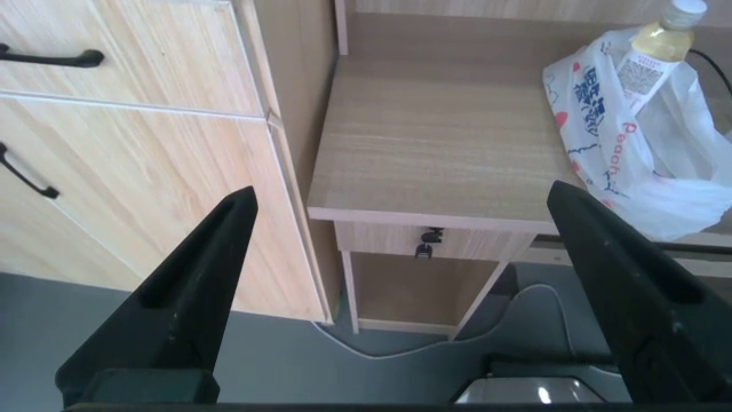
<question>Work out whether pixel (300,347) or the light wooden counter @ (435,126) is the more distant one.</question>
<answer>Farther: pixel (300,347)</answer>
<question>Need the farther of pixel (82,235) and pixel (693,21) from the camera.</question>
<answer>pixel (82,235)</answer>
<question>what depth is pixel (700,105) at
I need it in millimeters.</question>
<answer>Maybe 525 mm.</answer>
<question>Is pixel (514,318) in excess of 2700 mm from the lens?</question>
<answer>Nope</answer>
